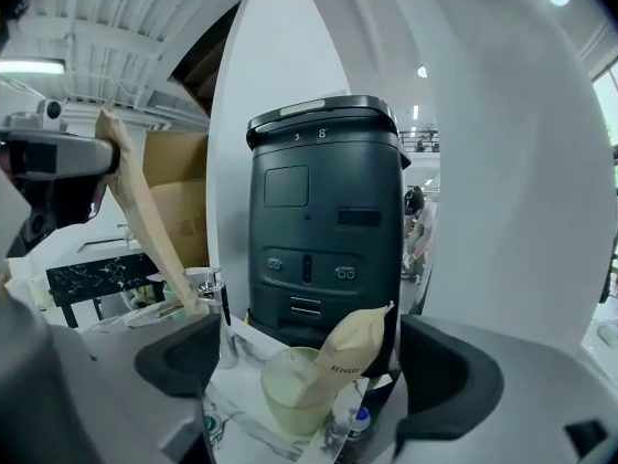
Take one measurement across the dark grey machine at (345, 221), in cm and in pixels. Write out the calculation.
Physical size ~ 50.5 cm
Edges: (249, 221), (403, 221)
Size in pixels = 403 - 249 = 154 px
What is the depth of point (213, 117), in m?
0.63
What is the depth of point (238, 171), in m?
0.74
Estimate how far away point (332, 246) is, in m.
0.47
